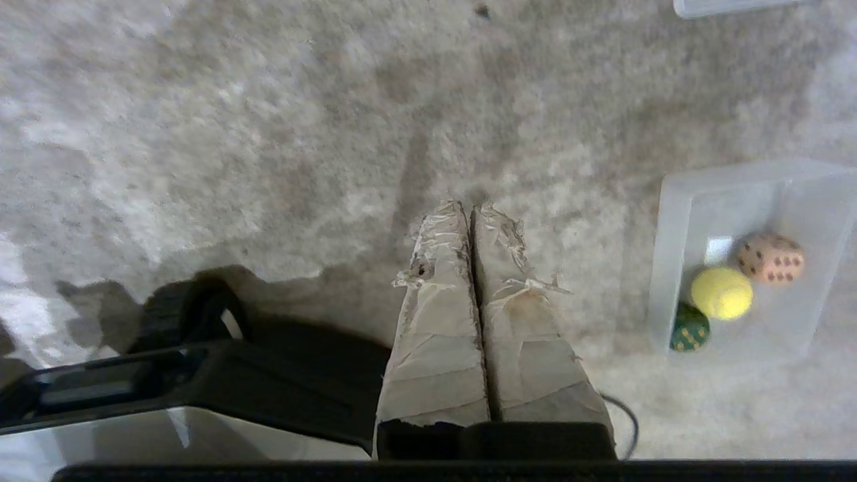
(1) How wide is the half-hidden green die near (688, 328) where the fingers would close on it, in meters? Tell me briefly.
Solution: 0.048 m or so.
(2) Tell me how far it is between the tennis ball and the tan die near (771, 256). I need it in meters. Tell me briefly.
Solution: About 0.069 m apart.
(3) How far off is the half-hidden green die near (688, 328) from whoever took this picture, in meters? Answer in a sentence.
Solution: That's 0.563 m.
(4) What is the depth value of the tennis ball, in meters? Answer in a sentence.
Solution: It's 0.536 m away.
